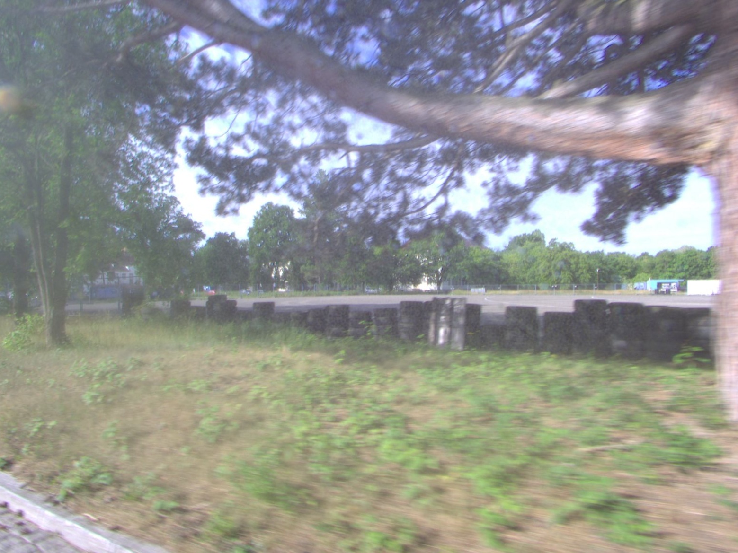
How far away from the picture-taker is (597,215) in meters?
10.2

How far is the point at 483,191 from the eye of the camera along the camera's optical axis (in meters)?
10.9

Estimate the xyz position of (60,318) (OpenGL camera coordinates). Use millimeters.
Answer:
(-6431, -835, -9529)

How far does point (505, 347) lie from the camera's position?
1030 cm

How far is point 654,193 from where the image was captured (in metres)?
9.85

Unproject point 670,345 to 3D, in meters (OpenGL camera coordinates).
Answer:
(5.45, -1.21, -8.53)

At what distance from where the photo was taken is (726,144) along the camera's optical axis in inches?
137

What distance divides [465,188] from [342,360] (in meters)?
5.17

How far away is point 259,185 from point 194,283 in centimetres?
517

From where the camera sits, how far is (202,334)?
11861 mm

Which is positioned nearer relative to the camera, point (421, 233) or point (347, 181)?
point (347, 181)

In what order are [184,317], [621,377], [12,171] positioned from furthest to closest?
1. [184,317]
2. [12,171]
3. [621,377]

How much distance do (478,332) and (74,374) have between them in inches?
266

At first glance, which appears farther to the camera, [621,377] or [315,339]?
[315,339]

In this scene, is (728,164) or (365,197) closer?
(728,164)

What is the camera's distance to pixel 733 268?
353 cm

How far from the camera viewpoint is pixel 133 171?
28.8ft

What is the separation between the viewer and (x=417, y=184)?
10255mm

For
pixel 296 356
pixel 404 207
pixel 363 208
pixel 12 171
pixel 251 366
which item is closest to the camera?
pixel 251 366

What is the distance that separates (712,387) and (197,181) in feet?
30.7

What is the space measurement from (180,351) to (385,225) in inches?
186

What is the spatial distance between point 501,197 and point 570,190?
133 centimetres

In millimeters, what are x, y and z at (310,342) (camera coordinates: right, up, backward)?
(-1253, -1355, -9934)
